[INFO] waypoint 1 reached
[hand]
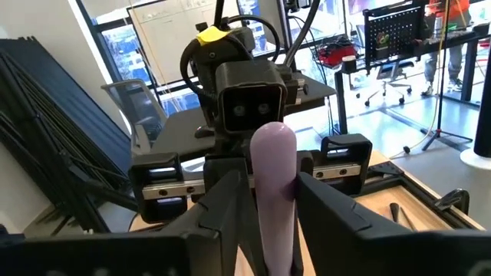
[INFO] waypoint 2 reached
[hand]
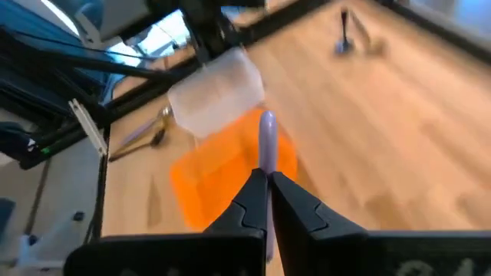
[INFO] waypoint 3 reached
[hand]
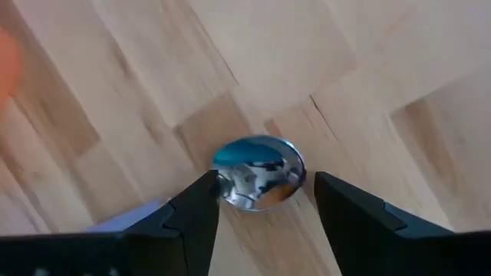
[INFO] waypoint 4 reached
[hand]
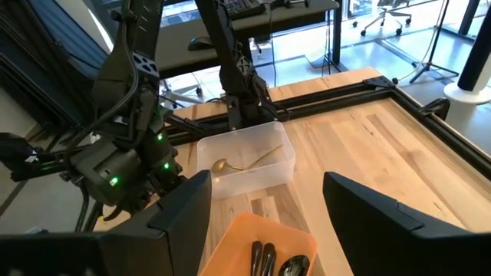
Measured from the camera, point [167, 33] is 4.1 feet away.
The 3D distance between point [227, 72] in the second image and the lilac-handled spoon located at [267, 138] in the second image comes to 1.6 feet.
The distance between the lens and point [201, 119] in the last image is 2.3 feet.
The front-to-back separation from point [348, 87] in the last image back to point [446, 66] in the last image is 5.2 feet.
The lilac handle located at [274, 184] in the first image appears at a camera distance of 0.3 feet.
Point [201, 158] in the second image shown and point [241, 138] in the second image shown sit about 0.3 feet from each other.
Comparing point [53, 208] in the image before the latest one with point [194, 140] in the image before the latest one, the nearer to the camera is point [194, 140] in the image before the latest one.
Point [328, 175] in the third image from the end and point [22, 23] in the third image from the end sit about 10.2 feet from each other.
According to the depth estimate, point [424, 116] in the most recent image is 1.8 feet from the camera.
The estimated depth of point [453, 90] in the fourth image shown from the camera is 6.4 feet.
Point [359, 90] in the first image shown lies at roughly 11.1 feet from the camera.
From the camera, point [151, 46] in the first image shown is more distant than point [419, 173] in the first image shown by 3.0 feet.
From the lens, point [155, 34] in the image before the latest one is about 0.4 feet away.
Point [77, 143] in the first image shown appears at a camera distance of 8.1 feet.
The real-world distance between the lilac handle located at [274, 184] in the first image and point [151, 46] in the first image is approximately 10.2 feet.
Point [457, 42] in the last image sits 8.5 feet from the camera.
